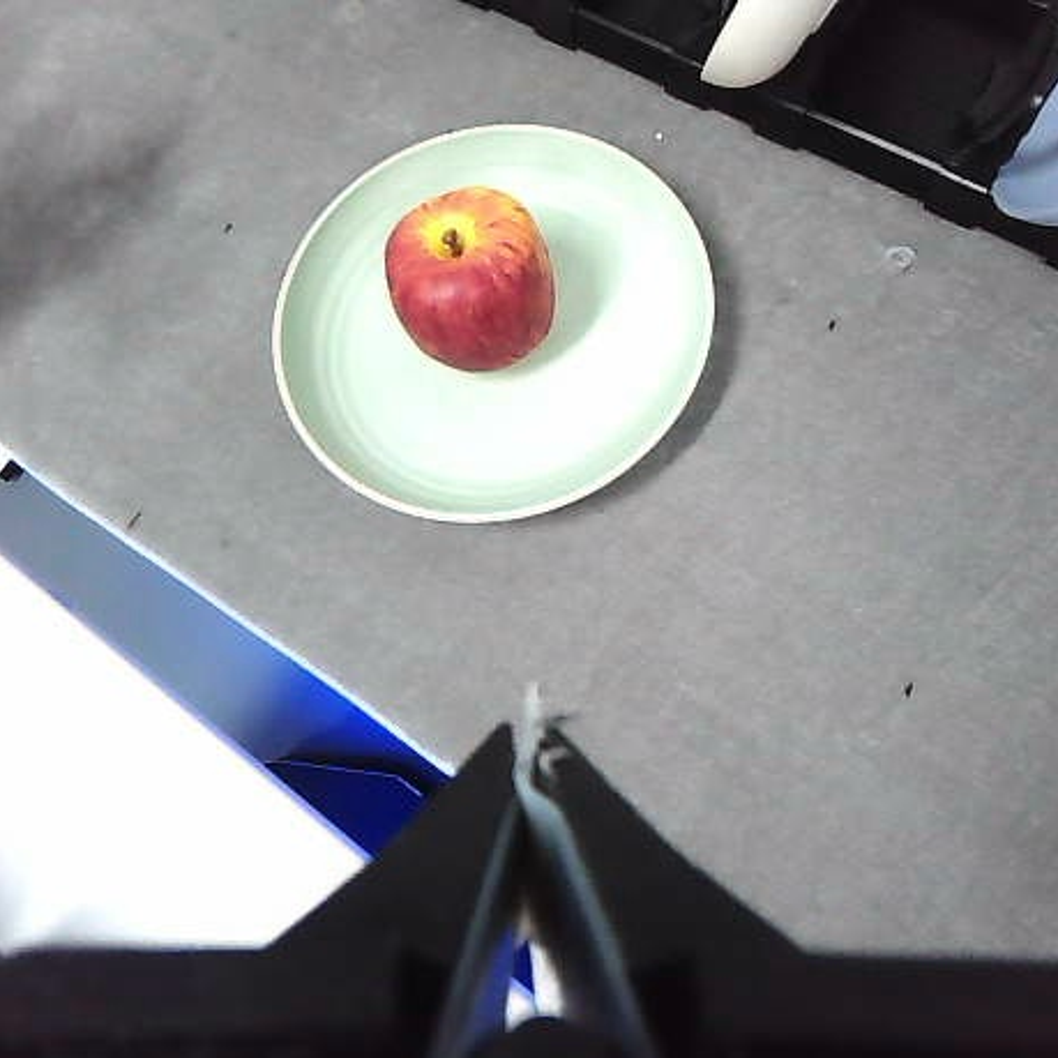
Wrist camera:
Quick one: is the apple at (471, 280) under 11 centimeters wide? (Y/N) Y
How far is the apple at (471, 280) from where the picture was taken (centimeters)? Number only. 41.7
